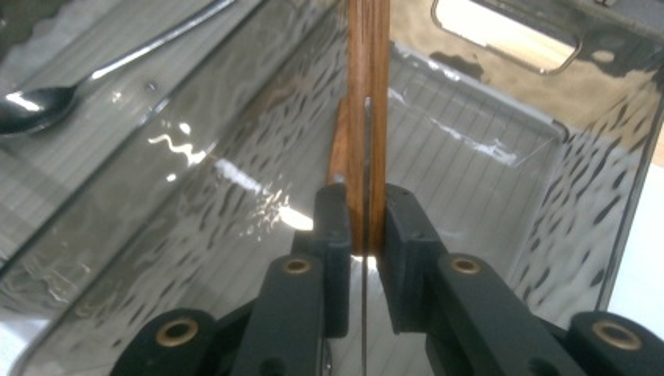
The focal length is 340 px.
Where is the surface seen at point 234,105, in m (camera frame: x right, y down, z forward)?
(-0.040, -0.034, 0.141)

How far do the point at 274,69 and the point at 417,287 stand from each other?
11.2 cm

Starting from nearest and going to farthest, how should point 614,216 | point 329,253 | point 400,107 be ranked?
point 329,253
point 614,216
point 400,107

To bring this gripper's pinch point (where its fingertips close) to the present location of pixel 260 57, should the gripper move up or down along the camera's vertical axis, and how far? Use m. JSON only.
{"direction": "up", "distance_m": 0.065}

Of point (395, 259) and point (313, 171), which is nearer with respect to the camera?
point (395, 259)

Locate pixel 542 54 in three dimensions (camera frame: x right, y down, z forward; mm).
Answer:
(125, -79, 199)

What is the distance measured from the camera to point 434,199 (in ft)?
0.685

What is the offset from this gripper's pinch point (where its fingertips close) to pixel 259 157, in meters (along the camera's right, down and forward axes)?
(-0.046, -0.022, 0.064)

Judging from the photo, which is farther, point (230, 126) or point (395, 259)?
point (230, 126)

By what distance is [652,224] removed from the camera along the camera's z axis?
0.213 meters

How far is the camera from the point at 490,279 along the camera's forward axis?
0.065m

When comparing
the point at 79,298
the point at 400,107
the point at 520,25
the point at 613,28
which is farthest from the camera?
the point at 400,107

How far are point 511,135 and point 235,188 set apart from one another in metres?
0.182

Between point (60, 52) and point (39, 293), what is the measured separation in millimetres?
188

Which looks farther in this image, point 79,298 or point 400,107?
point 400,107

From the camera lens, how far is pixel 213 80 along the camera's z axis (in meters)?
0.145

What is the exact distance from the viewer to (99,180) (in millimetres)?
127

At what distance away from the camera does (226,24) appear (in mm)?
253

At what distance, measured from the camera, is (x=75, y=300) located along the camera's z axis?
4.30 inches

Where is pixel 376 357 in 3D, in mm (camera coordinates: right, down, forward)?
(23, 88, 176)

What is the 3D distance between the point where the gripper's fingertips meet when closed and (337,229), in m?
0.035

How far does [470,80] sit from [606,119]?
8.3 cm

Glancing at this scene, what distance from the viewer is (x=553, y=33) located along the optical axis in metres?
0.188

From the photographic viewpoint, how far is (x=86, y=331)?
0.395 feet

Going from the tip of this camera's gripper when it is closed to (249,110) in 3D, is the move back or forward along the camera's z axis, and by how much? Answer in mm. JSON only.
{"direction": "forward", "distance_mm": 30}

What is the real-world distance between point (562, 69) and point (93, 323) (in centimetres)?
26.5

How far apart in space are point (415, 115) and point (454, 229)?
8.0 cm
